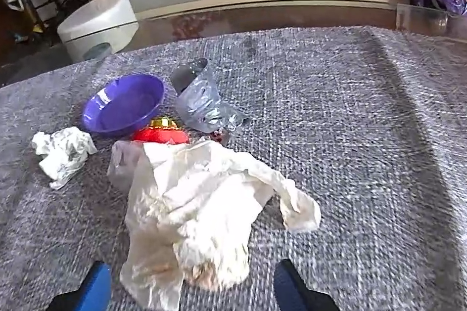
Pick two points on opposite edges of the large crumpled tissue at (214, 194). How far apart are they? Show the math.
True span ≈ 7.7 cm
Endpoints: (213, 140), (217, 292)
Span in the image = √((217 − 213)² + (292 − 140)²) = 152 px
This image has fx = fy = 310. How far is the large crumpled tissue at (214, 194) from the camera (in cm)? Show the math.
Distance = focal length × true span ÷ span in the image = 310 × 7.7 ÷ 152 = 15.7 cm
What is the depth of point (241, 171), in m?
0.155
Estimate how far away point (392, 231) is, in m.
0.142
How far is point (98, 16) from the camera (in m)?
1.014
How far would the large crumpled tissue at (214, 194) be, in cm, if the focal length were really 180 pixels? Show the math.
Distance = focal length × true span ÷ span in the image = 180 × 7.7 ÷ 152 = 9.1 cm
